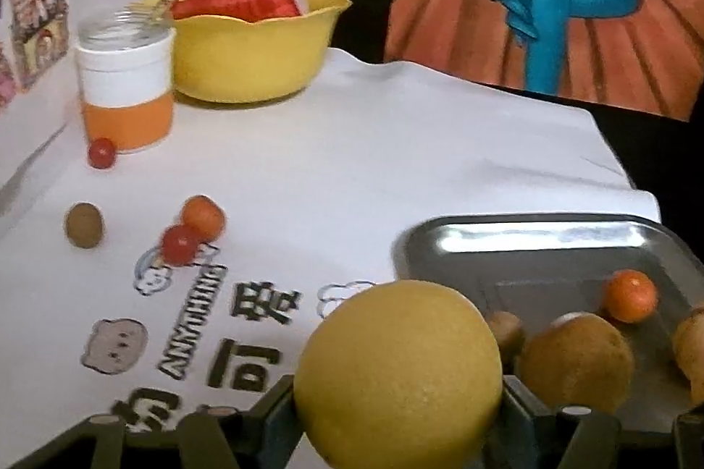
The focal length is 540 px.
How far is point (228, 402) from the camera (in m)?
0.236
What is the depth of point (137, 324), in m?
0.263
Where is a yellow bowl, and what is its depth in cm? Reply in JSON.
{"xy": [226, 60], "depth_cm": 43.1}
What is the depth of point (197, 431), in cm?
9.5
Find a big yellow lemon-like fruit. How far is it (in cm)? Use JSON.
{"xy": [399, 376], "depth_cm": 12.4}
